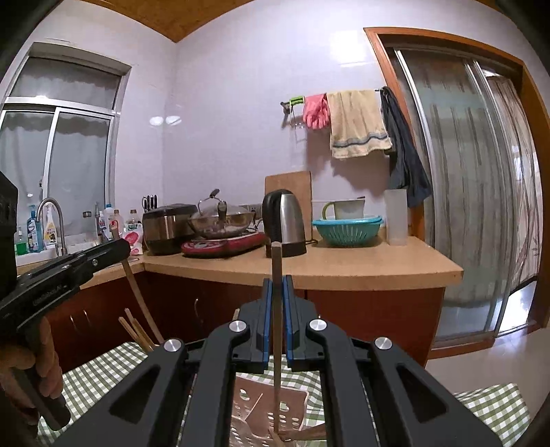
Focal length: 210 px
Prompt: please estimate depth for pixel [385, 295]
Response: approximately 44.5 cm

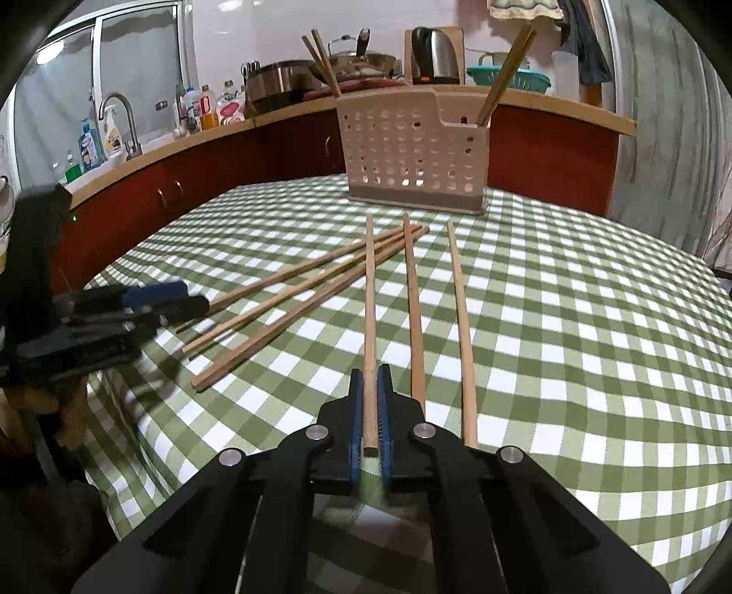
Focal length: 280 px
Prompt: please estimate depth for pixel [411, 377]
Response: approximately 13.6 cm

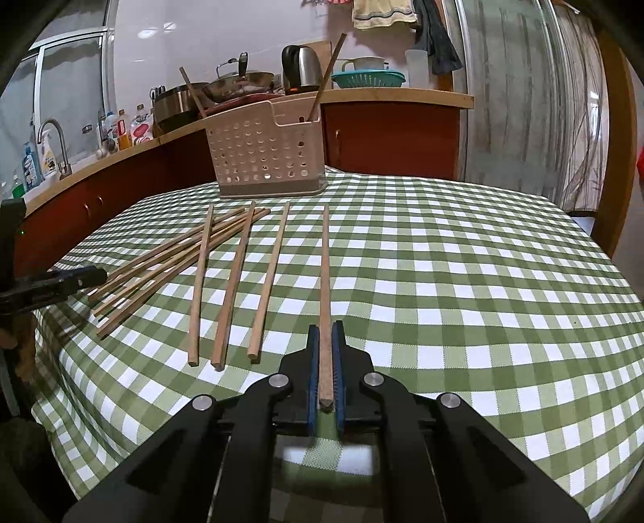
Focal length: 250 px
Prompt: please estimate depth for pixel [204, 188]
Response: approximately 47.5 cm

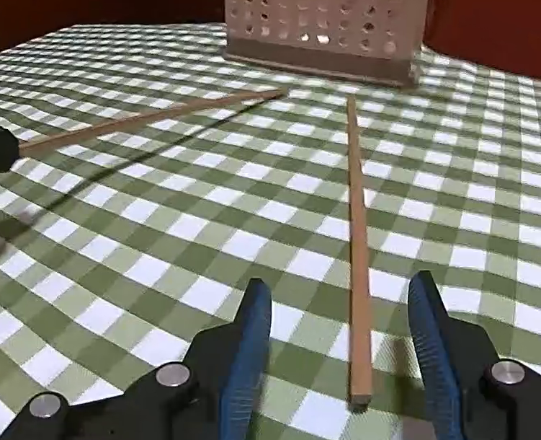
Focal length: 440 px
Prompt: please estimate depth for pixel [284, 411]
Response: approximately 12.1 cm

